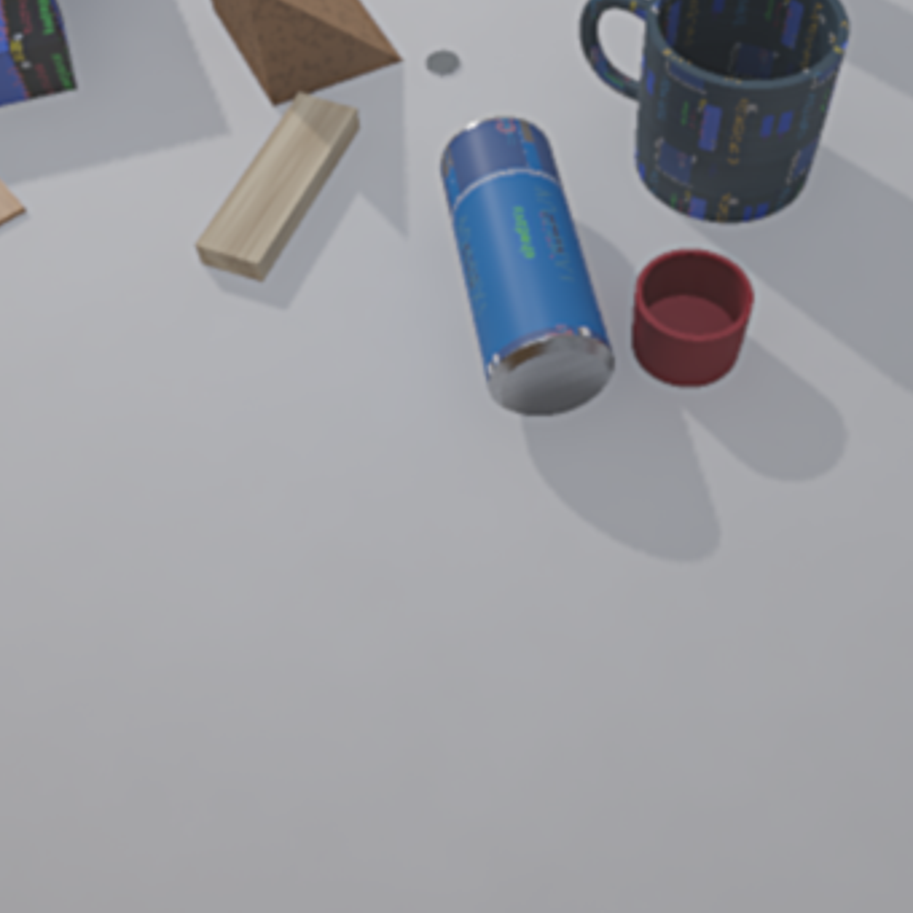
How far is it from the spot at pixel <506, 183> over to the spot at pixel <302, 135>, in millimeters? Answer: 130 mm
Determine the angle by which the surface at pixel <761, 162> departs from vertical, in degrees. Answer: 1 degree
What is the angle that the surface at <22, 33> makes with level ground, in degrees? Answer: 1 degree
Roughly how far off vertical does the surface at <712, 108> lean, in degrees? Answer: 0 degrees
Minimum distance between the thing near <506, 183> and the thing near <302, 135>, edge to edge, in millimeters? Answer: 61 mm
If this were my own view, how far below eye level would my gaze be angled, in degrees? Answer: 58 degrees
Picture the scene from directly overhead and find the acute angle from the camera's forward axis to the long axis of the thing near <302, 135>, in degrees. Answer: 26 degrees
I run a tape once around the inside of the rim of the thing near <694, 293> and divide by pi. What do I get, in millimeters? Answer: 44 mm
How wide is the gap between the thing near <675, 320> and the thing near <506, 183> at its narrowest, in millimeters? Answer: 14 mm
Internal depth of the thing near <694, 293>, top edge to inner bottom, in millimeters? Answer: 28 mm
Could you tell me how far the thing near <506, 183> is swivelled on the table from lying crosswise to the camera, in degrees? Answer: 80 degrees
